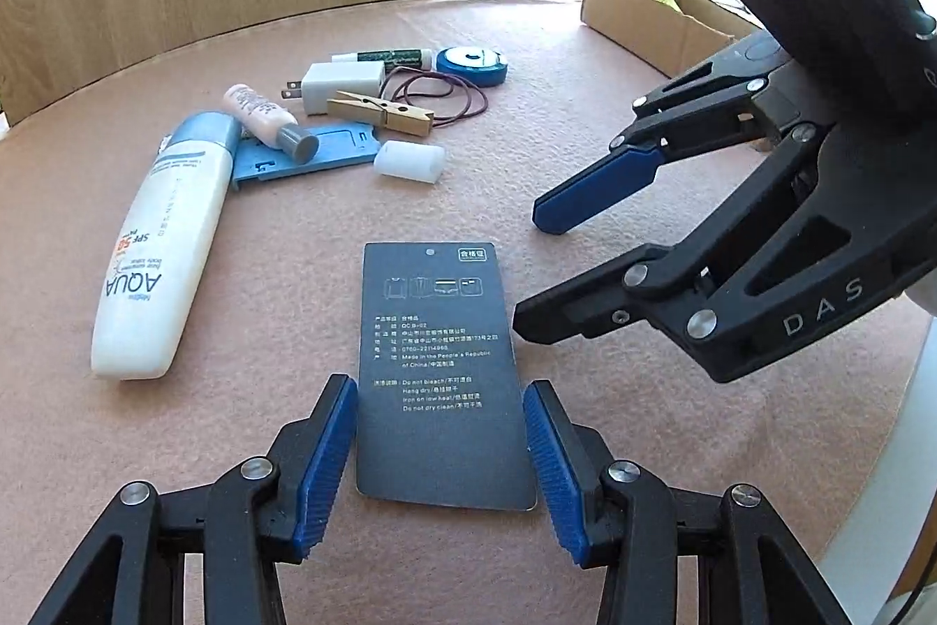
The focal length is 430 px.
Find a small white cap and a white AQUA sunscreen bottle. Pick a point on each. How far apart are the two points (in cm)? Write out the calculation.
Small white cap: at (397, 158), depth: about 19.3 cm
White AQUA sunscreen bottle: at (149, 287), depth: about 13.0 cm
Gap in the image plane: about 10.3 cm
Depth gap = 19.3 - 13.0 = 6.3 cm
Straight-line distance = sqrt(gap in the image plane^2 + depth gap^2) = sqrt(10.3^2 + 6.3^2) = 12.1 cm
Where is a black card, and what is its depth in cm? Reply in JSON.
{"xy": [440, 416], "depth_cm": 12.2}
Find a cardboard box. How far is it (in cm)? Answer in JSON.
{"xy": [622, 10], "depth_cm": 32.0}
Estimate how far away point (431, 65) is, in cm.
28.4
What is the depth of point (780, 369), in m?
0.137
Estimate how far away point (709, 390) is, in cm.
13.3
